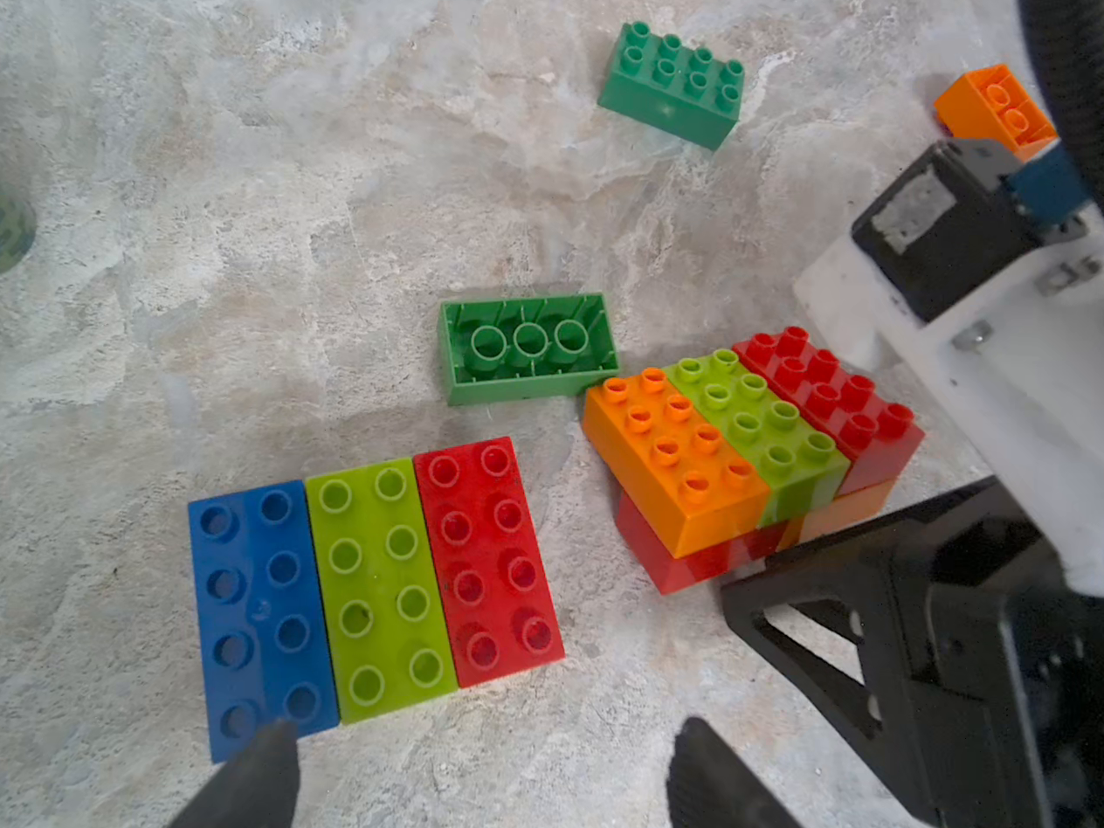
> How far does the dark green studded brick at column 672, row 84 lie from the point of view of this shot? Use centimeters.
26.9
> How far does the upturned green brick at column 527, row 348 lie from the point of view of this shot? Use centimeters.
22.1
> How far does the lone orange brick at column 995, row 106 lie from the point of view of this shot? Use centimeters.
29.7
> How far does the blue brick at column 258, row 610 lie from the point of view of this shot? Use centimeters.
15.2
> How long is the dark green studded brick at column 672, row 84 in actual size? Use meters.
0.063
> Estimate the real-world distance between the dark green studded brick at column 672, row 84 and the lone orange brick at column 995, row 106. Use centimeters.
17.5
